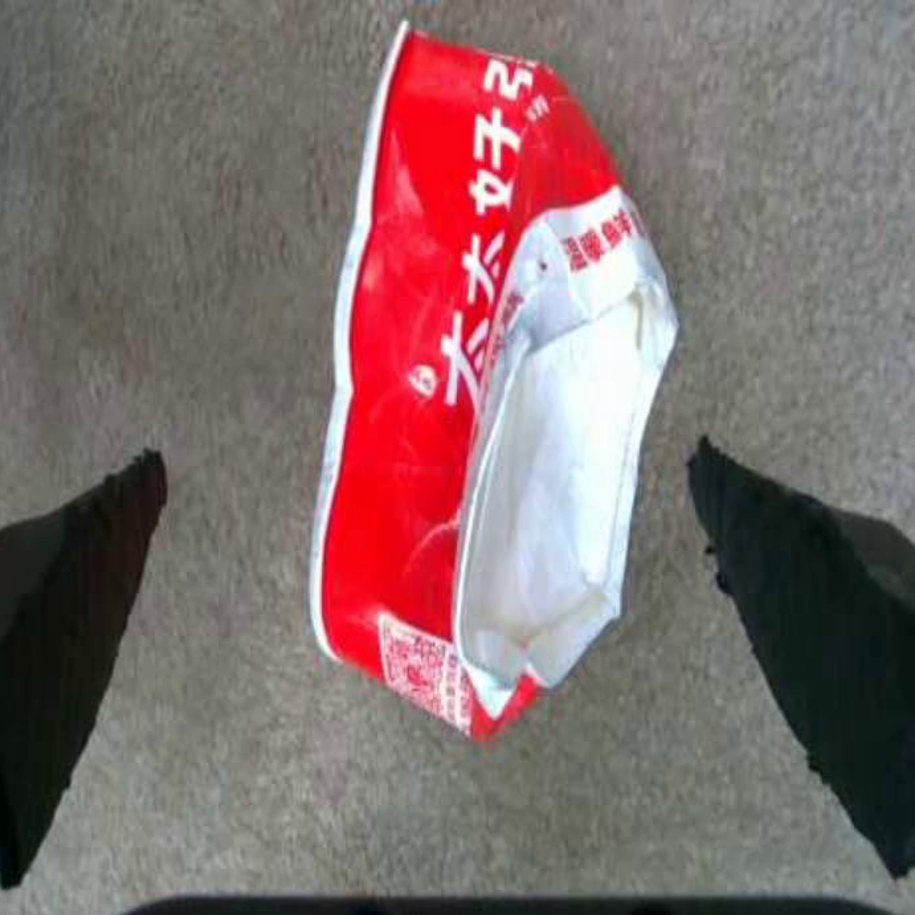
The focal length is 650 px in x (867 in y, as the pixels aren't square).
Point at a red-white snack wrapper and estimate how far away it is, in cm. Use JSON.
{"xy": [507, 322], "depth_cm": 15.0}
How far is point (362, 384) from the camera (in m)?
0.220
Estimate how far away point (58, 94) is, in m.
0.283
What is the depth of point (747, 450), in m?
0.190
